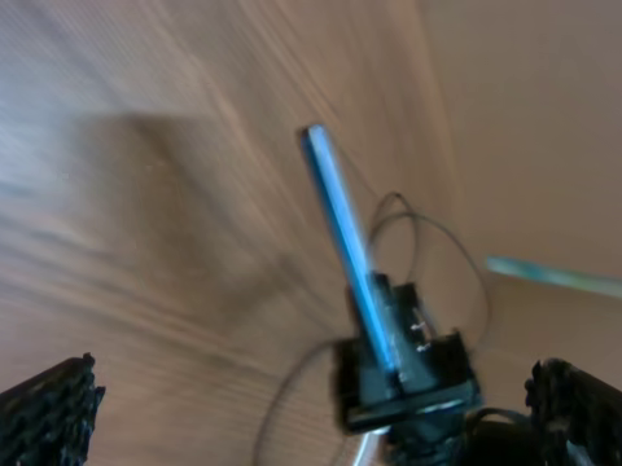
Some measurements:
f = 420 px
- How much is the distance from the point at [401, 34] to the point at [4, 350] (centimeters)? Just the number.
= 57.2
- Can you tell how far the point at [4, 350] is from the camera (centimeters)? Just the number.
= 26.1
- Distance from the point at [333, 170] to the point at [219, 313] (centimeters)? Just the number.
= 20.6
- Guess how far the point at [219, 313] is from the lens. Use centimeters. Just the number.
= 39.9
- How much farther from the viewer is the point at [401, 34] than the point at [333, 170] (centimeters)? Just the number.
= 32.1
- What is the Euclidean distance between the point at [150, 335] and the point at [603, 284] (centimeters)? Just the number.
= 101.1
